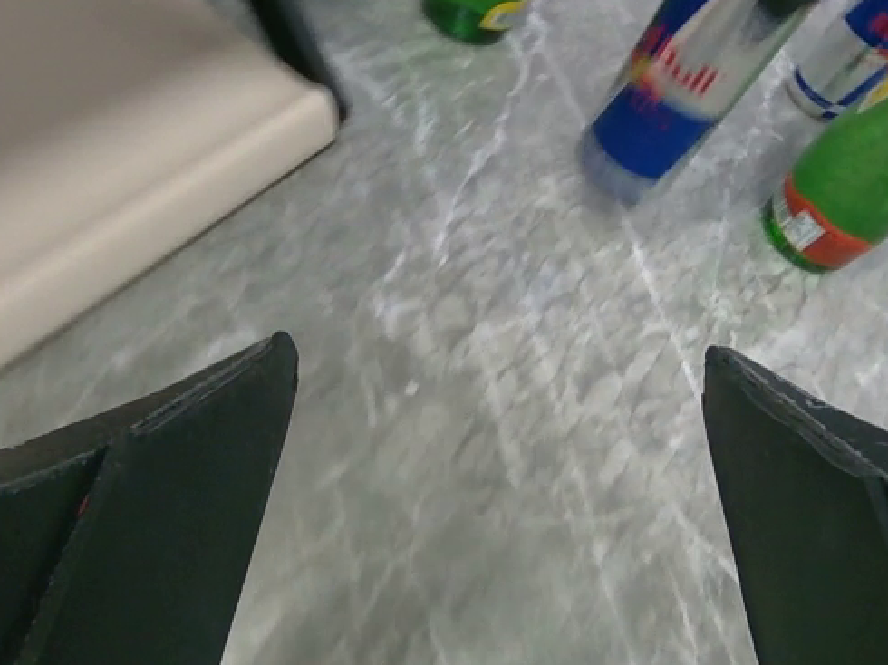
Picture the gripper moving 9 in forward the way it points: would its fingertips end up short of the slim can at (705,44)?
No
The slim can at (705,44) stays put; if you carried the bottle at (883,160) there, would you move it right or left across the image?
Left
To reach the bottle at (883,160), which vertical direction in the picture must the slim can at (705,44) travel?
Down
